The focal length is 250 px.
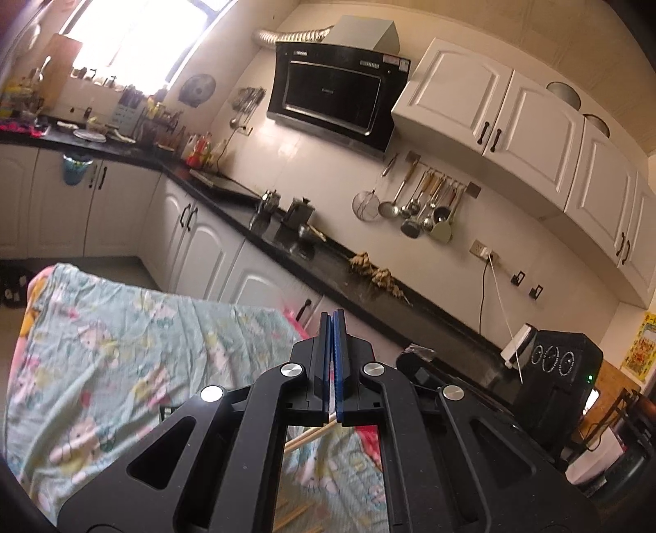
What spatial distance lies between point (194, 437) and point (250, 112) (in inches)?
81.18

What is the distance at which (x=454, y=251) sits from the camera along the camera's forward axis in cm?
117.1

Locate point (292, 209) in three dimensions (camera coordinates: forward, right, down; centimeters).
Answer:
(130.9, -18.8, -27.3)

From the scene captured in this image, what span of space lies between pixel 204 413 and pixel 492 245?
136.3cm

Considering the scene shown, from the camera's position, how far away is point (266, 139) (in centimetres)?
158.0

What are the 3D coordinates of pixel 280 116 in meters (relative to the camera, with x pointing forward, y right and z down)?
(1.439, -0.307, -0.944)

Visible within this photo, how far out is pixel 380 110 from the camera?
1.099m

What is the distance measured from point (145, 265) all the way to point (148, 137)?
0.899 metres

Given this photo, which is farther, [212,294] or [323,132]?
[323,132]

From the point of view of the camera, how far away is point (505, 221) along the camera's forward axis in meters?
1.064

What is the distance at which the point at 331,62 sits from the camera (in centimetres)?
106.3

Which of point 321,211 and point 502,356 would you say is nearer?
point 502,356

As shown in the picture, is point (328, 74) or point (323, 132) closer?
point (328, 74)

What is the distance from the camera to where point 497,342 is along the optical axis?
107.9cm

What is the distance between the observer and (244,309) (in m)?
0.738

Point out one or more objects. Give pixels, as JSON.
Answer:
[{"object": "black countertop", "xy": [367, 287]}]

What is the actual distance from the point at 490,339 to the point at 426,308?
42.0 centimetres

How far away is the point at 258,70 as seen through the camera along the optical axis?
162.2 centimetres
